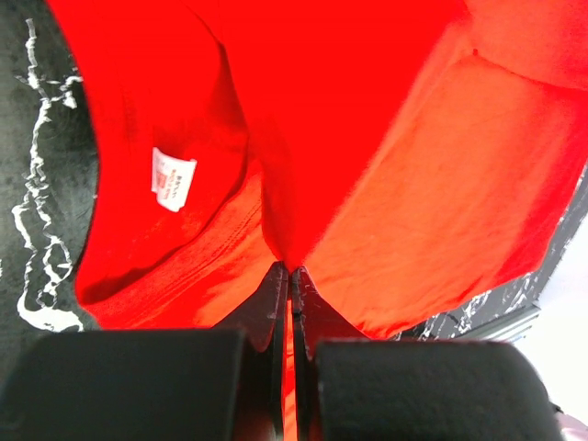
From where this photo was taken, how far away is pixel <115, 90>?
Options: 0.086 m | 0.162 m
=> 0.162 m
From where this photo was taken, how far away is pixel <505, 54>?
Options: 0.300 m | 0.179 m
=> 0.300 m
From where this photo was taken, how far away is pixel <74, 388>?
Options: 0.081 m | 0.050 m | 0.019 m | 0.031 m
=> 0.031 m
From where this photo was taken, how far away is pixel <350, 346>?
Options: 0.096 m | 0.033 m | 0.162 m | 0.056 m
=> 0.033 m
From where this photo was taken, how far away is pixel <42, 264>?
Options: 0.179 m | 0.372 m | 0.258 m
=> 0.179 m
